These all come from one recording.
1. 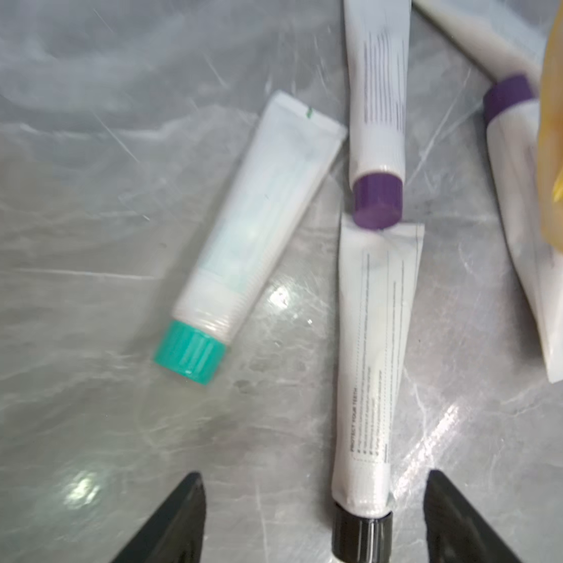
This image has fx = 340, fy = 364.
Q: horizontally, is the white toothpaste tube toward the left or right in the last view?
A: right
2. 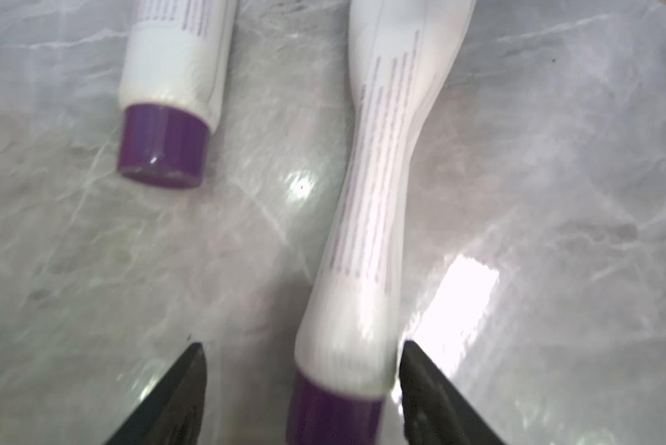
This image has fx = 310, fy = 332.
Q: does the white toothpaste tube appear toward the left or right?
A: left
